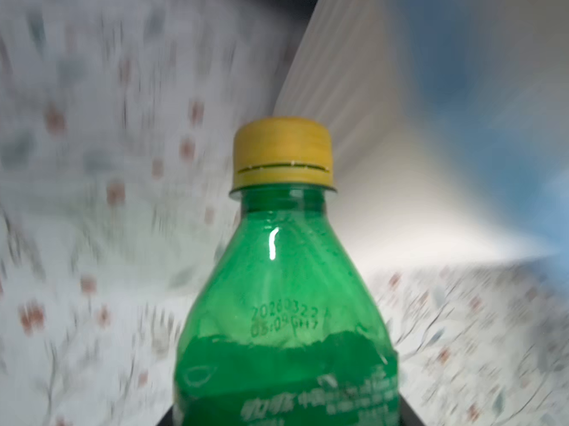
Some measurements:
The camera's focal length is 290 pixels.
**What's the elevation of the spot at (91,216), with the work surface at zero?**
about 0.0 inches

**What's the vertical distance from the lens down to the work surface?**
about 10.7 inches

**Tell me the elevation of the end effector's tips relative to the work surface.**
about 7.0 inches

